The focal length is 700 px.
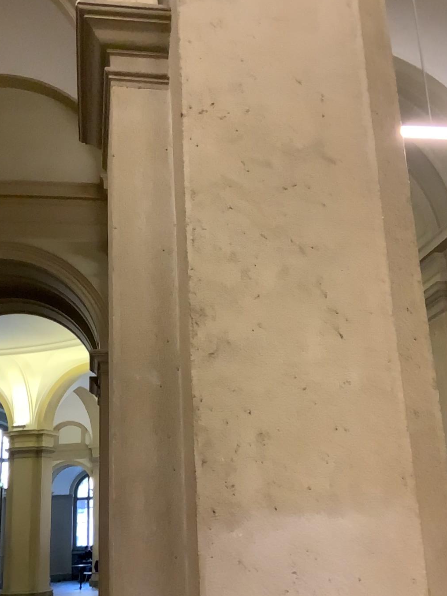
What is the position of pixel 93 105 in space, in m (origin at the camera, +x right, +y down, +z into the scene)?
(-0.38, -0.56, 2.06)

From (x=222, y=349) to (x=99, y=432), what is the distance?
40 cm

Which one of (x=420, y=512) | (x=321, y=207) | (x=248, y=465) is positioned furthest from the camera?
(x=321, y=207)

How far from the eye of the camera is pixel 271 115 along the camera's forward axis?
1943mm

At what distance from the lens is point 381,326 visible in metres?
1.81

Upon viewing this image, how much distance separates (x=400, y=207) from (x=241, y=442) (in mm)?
882

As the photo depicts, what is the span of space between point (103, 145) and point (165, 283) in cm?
45

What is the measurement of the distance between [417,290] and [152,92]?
98 cm

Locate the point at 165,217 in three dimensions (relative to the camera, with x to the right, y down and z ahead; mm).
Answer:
(-165, -229, 2017)

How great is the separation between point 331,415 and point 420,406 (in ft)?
1.22

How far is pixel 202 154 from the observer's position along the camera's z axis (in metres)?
1.88

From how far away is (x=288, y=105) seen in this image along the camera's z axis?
1.96m

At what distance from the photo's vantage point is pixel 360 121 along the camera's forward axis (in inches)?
78.5

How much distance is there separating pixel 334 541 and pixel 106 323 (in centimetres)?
80

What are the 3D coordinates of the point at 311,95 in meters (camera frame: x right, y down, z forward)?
(0.24, -0.56, 1.99)

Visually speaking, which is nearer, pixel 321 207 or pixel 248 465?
pixel 248 465

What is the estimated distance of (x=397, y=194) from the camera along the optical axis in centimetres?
207

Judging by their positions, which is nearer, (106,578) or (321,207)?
(106,578)

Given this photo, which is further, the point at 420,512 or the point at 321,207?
the point at 321,207

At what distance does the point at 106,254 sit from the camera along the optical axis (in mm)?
1940

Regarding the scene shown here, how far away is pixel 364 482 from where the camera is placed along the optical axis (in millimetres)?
1666

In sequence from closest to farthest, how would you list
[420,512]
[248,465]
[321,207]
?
1. [248,465]
2. [420,512]
3. [321,207]

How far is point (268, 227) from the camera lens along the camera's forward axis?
184cm
